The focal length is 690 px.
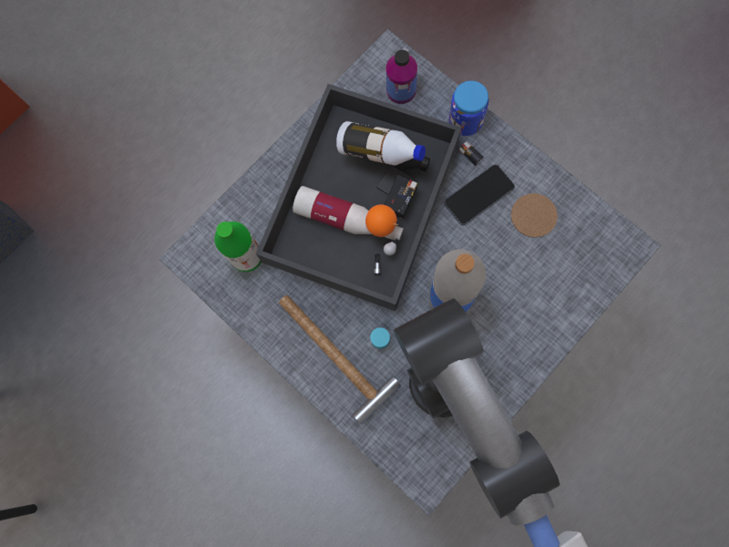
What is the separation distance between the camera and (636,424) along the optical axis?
82.10 inches

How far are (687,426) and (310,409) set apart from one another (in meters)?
1.15

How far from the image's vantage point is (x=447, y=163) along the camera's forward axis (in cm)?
140.9

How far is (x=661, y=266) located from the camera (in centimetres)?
219.2

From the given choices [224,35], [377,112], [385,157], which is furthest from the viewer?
[224,35]

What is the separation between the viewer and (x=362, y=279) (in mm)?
1435

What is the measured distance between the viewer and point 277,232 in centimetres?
144.4

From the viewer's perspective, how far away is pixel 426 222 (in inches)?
54.42

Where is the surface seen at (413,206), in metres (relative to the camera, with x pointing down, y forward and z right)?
(-0.143, 1.466, 0.104)

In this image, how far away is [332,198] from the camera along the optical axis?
142.3 cm

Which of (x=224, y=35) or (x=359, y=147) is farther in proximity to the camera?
(x=224, y=35)

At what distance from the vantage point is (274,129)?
236.0 centimetres

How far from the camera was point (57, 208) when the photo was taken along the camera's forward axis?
2.33m

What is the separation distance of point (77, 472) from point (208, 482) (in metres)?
0.41

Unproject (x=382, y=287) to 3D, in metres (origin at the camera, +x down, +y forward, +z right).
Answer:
(0.029, 1.429, 0.037)

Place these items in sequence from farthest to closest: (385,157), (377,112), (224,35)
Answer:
(224,35)
(377,112)
(385,157)

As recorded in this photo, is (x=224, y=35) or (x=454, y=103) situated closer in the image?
(x=454, y=103)

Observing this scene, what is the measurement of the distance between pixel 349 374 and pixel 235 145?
1.24 meters

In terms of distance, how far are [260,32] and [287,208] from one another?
1246 millimetres

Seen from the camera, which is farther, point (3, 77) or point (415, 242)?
point (3, 77)

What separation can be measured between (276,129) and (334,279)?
1.15 meters

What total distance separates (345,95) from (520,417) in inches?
45.91

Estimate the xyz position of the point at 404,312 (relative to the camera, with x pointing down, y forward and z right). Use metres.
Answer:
(0.080, 1.418, 0.082)
